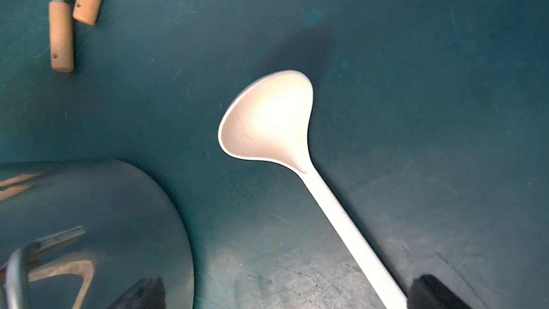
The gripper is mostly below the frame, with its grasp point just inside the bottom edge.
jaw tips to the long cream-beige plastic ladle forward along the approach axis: 16.2 centimetres
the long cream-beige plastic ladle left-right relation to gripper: Left
